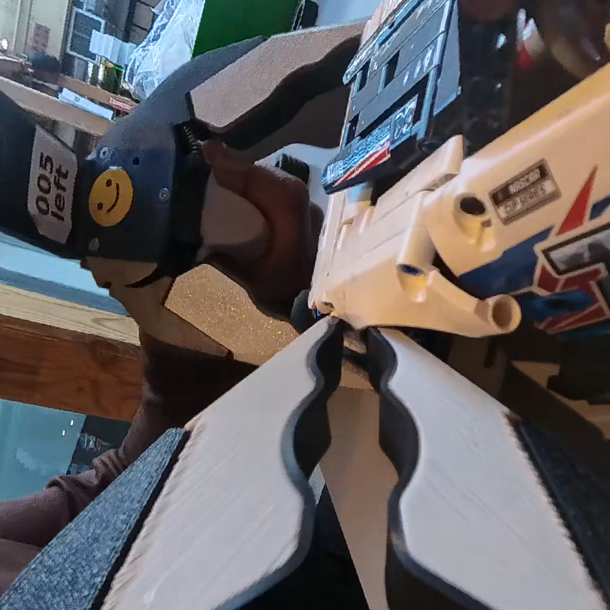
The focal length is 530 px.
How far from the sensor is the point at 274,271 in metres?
0.258

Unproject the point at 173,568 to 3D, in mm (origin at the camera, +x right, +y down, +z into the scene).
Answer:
(-17, 35, 68)

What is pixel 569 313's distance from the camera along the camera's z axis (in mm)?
97

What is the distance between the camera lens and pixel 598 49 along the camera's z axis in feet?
0.275

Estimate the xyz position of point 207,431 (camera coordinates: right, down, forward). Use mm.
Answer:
(-17, 23, 95)

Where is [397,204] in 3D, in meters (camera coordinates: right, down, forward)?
(0.021, -0.022, 0.121)

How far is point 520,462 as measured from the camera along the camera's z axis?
82 mm

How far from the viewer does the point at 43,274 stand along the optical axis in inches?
194.89

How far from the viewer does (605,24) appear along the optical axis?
85 millimetres

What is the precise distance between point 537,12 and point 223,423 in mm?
86

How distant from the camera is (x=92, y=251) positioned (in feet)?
0.806

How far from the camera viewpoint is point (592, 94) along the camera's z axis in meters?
0.074

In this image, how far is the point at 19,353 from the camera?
1065 mm
